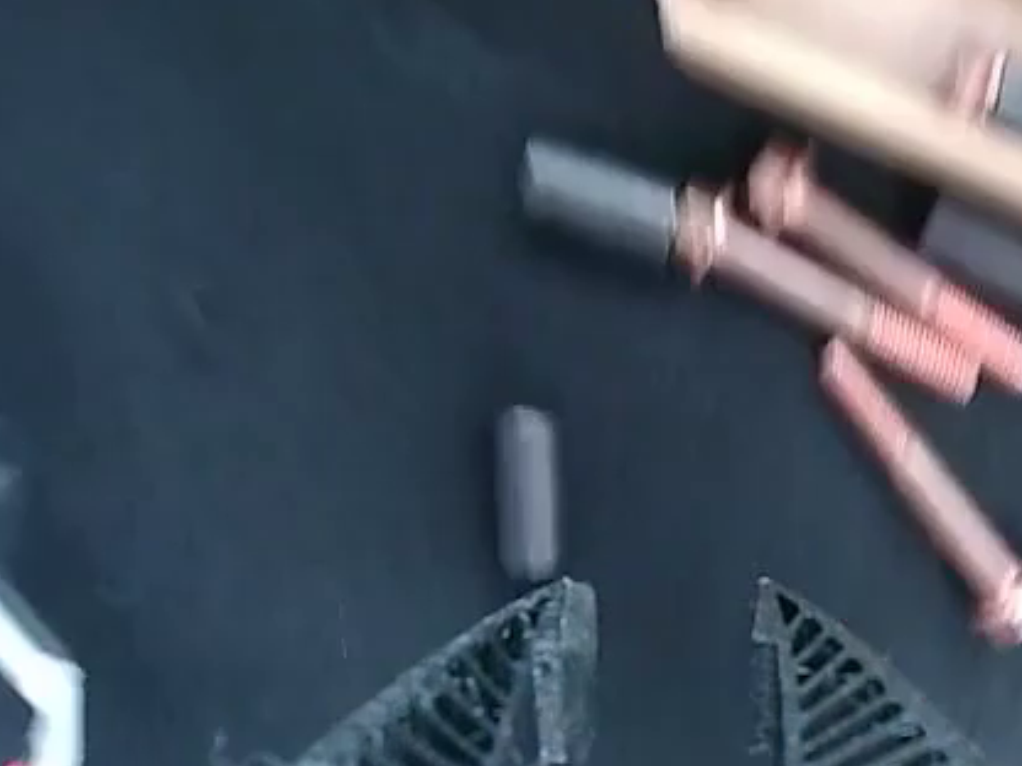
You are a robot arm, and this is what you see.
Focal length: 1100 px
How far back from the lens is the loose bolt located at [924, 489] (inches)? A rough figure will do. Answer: 10 in from the camera.
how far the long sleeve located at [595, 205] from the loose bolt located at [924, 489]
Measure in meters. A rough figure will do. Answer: I'd say 0.10 m.
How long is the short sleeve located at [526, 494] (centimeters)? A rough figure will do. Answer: Probably 4 cm.
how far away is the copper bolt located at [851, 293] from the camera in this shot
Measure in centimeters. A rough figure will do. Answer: Its depth is about 25 cm.
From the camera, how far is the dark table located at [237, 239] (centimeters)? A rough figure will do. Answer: It's roughly 27 cm from the lens.
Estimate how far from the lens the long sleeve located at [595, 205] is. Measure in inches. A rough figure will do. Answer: Looks like 10 in.
